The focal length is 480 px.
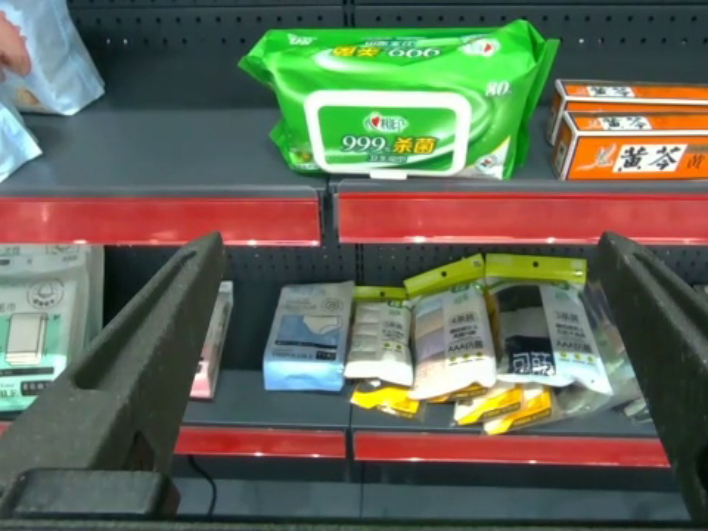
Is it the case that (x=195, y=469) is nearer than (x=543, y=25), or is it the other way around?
(x=543, y=25)

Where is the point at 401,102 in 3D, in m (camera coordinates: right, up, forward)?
(0.032, 0.108, 0.321)

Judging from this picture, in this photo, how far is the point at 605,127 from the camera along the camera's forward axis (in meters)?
0.352

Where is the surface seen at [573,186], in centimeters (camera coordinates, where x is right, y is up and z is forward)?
(16.8, 6.1, 37.0)

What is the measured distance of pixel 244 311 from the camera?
0.834 meters

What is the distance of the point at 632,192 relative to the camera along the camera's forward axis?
37.2cm

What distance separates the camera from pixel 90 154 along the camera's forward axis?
447 mm

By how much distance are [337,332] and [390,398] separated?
128mm

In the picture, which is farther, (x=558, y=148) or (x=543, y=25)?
(x=543, y=25)

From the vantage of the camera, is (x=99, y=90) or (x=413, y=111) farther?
(x=99, y=90)

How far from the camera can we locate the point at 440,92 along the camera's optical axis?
0.316 meters

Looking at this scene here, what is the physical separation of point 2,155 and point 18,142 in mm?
18

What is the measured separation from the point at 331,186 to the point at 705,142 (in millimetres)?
284

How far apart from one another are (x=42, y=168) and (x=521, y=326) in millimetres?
595

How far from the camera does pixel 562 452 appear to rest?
68.6 centimetres

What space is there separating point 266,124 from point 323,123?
15.3cm

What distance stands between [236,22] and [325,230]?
353mm

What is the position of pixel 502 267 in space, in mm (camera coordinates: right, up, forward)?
(240, -3, 783)

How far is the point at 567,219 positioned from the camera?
1.232ft

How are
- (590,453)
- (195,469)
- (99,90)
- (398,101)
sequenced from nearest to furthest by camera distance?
(398,101) → (99,90) → (590,453) → (195,469)

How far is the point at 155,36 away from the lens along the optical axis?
2.016 feet

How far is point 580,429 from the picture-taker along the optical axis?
67.6 cm

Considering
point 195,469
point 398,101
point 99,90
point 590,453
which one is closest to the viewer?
point 398,101
